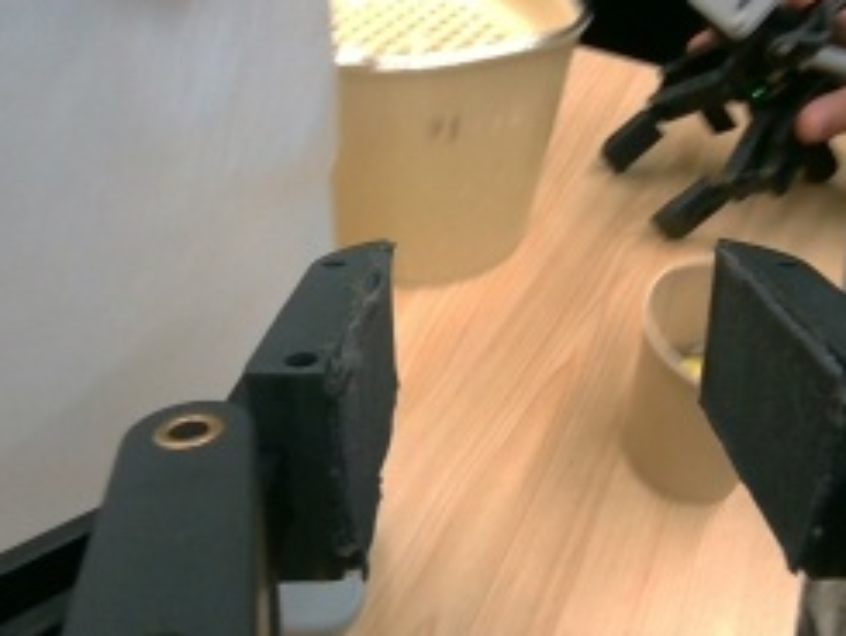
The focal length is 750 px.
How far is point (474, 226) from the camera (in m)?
0.375
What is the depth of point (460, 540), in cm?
29.2
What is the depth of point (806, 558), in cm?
8.4
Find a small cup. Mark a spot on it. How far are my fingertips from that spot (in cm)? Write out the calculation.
Where the fingertips would meet: pixel (567, 335), depth: about 11.2 cm
Small cup: pixel (671, 444), depth: about 29.0 cm
Ahead = object depth - fingertip depth = 29.0 - 11.2 = 17.8 cm
Right of the fingertips: about 5.6 cm
Down from the fingertips: about 4.5 cm
Distance = sqrt(ahead^2 + right^2 + down^2) = sqrt(17.8^2 + 5.6^2 + 4.5^2) = 19.2 cm
